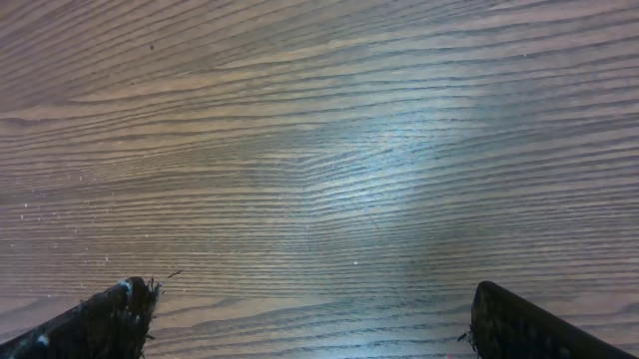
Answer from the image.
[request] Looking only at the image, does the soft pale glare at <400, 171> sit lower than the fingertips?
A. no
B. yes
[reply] A
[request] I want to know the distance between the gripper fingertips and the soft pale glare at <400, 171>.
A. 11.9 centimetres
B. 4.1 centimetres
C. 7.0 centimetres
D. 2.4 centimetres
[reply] A
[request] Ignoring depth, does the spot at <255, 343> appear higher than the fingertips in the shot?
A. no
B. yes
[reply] A
